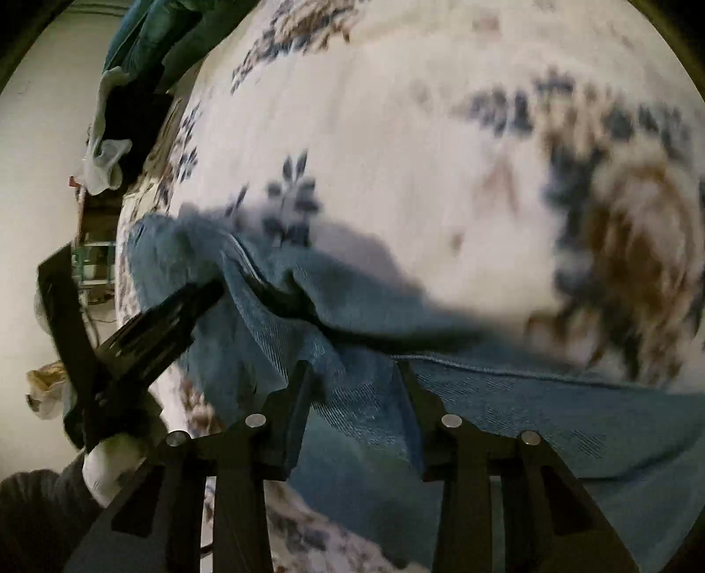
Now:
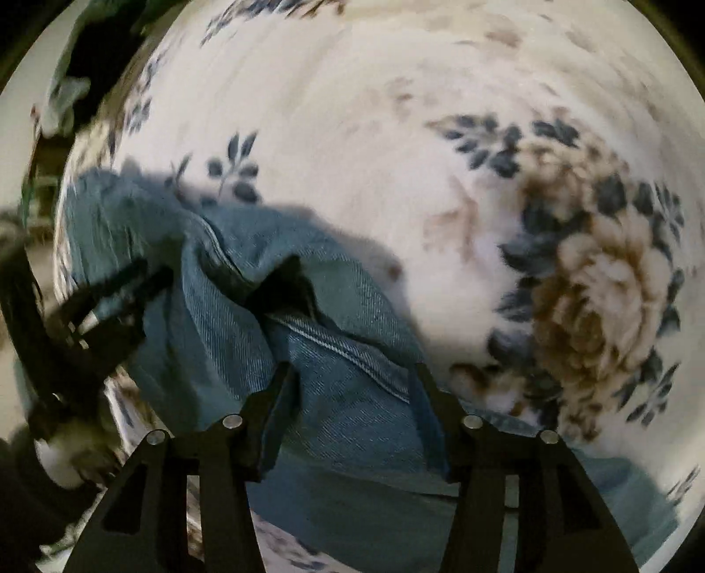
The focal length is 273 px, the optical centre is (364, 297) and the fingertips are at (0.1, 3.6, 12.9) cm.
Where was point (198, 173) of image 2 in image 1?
[257, 197]
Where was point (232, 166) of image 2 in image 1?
[290, 185]
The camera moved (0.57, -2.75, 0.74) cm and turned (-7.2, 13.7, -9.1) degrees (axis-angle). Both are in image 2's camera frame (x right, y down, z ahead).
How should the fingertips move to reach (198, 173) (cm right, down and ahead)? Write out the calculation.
Same point in image 1: (257, 197)
Lens distortion: too large to triangulate
Depth ≈ 14.8 cm
Right of the camera ≈ -11.5 cm
Down from the camera ≈ -8.6 cm
Offset = (right, down, depth) - fingertips = (-11.5, -8.6, 14.8) - (0.1, 3.6, 12.9) = (-11.6, -12.2, 1.9) cm
If I closed now, would that point be between the fingertips? no
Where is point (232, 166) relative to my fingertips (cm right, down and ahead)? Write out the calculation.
Same point in image 1: (290, 185)
Lens distortion: too large to triangulate
Depth ≈ 13.8 cm
Right of the camera ≈ -8.0 cm
Down from the camera ≈ -8.0 cm
Offset = (right, down, depth) - fingertips = (-8.0, -8.0, 13.8) - (0.1, 3.6, 12.9) = (-8.1, -11.6, 0.9) cm
If I closed now, would that point be between the fingertips? no
